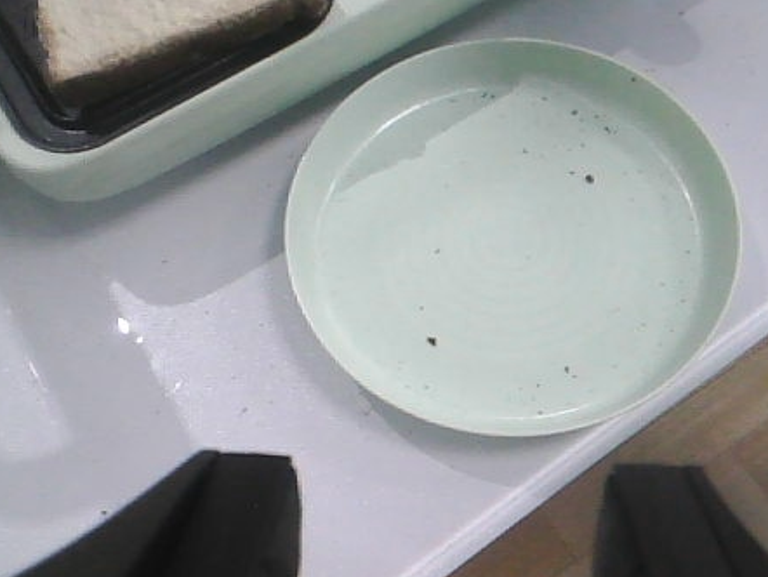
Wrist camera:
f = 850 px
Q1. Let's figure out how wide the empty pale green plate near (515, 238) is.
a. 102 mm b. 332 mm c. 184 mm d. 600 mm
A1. c

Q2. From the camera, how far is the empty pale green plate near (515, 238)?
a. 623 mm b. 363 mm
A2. b

